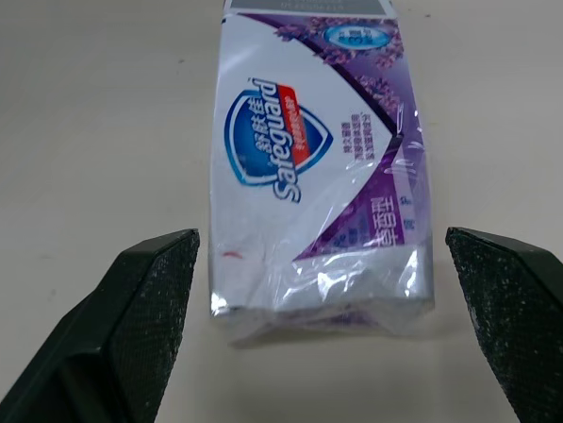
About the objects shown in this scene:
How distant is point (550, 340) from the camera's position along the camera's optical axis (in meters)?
0.062

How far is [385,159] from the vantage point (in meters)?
0.103

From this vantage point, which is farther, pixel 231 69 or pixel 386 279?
pixel 231 69

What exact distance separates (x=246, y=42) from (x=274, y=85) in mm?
20

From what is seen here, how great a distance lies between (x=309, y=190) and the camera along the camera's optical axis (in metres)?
0.100

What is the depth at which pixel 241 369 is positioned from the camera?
0.107 metres

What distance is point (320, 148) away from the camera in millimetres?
106

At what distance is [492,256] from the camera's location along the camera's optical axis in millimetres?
82

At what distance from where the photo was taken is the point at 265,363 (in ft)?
0.356

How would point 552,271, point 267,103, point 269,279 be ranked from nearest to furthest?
point 552,271 → point 269,279 → point 267,103

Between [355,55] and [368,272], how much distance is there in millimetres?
74

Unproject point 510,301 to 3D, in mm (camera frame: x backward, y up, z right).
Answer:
(-74, -19, 47)

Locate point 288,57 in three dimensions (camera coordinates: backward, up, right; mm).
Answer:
(-120, 50, 2)

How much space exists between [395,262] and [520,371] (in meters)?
0.033

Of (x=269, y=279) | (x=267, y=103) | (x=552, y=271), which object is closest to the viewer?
(x=552, y=271)

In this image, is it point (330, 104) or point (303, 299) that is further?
point (330, 104)

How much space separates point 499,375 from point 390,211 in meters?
0.044

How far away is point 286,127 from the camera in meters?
0.109

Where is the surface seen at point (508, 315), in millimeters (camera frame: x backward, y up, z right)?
(-75, -22, 47)

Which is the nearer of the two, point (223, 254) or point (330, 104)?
point (223, 254)

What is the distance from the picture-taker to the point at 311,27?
126 mm

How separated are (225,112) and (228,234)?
1.53 inches

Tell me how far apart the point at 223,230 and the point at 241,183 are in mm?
15
